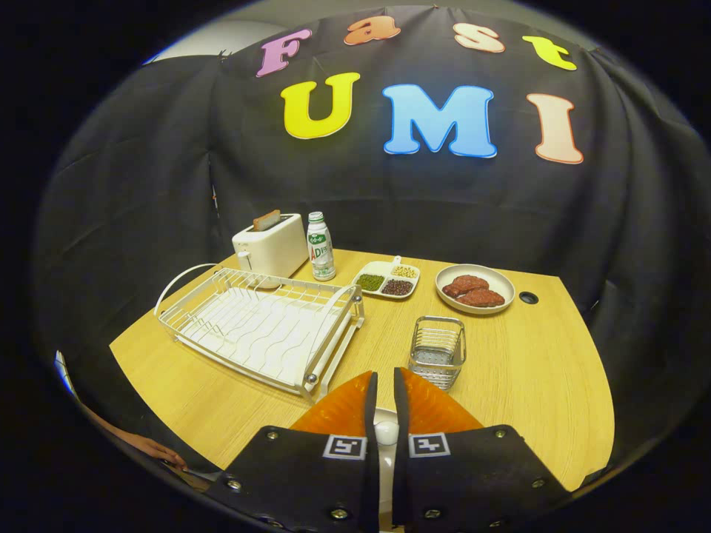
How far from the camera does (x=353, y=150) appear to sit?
2.339ft

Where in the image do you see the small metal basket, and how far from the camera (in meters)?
(438, 352), 0.364 meters

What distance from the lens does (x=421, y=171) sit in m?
0.672

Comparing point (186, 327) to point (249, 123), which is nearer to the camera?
point (186, 327)

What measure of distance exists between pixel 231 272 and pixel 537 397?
28.68 inches

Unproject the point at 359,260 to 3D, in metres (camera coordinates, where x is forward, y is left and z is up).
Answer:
(0.759, -0.012, 0.020)

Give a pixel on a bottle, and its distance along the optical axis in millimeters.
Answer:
[320, 248], 601 millimeters

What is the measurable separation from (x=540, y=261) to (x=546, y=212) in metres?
0.194

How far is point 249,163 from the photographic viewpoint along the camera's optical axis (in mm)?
860

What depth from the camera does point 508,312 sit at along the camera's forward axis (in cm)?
46.2

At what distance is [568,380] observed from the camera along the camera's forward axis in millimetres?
245

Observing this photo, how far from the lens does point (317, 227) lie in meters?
0.583

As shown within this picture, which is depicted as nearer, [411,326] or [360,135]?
[411,326]

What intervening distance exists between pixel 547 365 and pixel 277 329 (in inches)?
20.74

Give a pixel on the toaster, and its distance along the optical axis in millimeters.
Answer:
(272, 248), 582 millimeters

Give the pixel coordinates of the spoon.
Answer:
(386, 431)

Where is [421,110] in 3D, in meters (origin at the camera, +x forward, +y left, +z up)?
(0.573, -0.177, 0.550)

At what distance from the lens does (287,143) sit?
77.0 centimetres

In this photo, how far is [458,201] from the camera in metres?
0.674

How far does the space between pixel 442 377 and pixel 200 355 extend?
46.8 centimetres

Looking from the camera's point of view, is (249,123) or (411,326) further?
(249,123)
